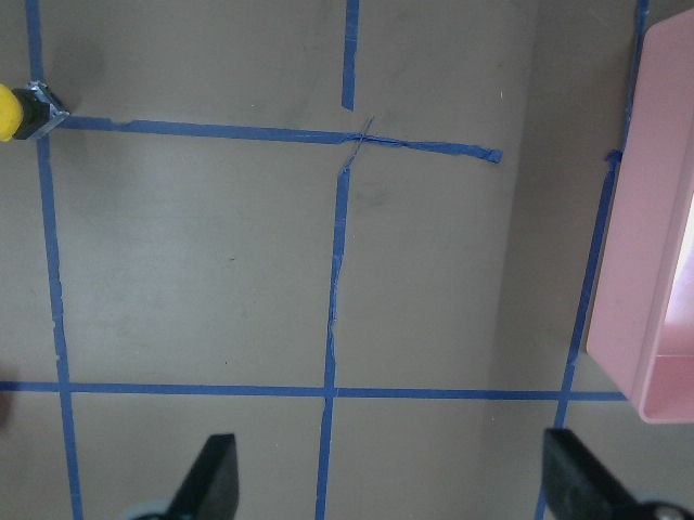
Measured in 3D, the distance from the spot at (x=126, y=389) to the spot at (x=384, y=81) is 0.359 m.
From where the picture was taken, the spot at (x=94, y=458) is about 0.484 m away.
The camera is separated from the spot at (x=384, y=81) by 0.409 m.
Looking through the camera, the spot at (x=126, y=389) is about 0.466 m away.
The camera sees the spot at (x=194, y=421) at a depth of 0.480 m.
